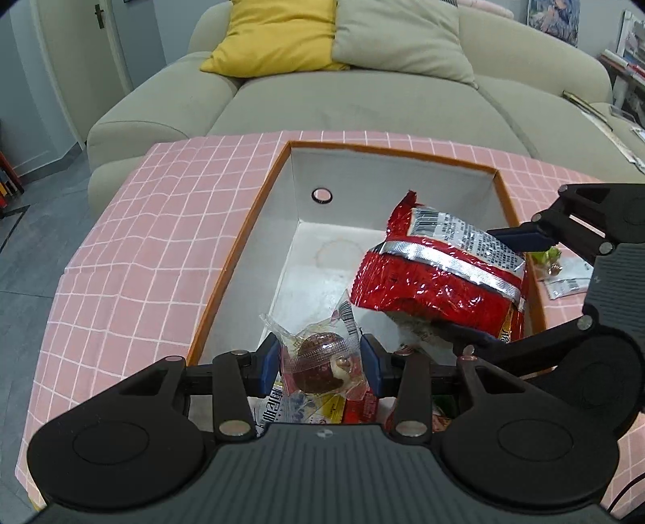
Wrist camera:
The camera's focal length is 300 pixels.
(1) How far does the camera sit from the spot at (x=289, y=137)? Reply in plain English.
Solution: That's 50.2 centimetres.
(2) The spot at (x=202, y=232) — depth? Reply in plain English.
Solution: 36.2 centimetres, roughly.
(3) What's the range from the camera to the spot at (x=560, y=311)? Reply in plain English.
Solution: About 28.0 centimetres.
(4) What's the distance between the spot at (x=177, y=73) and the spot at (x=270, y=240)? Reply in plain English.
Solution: About 76.7 centimetres, straight-line.
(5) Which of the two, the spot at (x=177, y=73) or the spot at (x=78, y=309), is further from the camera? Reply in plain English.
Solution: The spot at (x=177, y=73) is further away.
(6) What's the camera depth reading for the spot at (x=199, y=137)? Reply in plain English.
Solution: Approximately 52.8 centimetres.
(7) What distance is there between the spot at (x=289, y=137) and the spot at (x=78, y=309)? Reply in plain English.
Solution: Around 44.2 centimetres, point to point.
